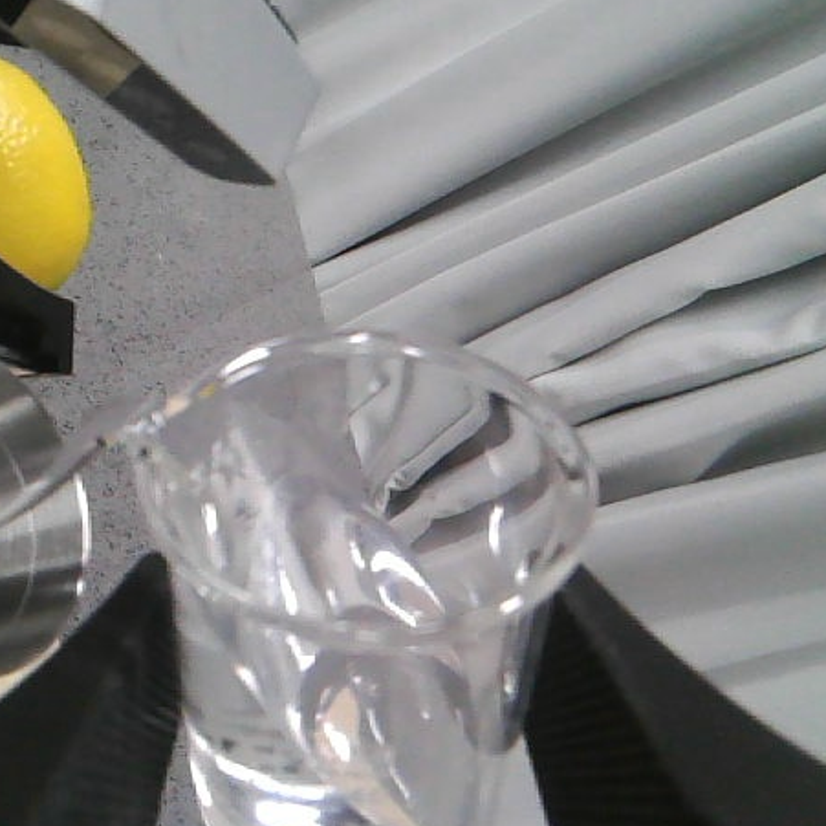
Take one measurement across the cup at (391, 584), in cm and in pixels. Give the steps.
True size ≈ 4.4 cm
Opposite edges: (174, 584), (559, 584)
Size in the image = 559 − 174 = 385 px
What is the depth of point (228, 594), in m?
0.091
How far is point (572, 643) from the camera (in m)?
0.095
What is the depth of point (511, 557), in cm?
11.4
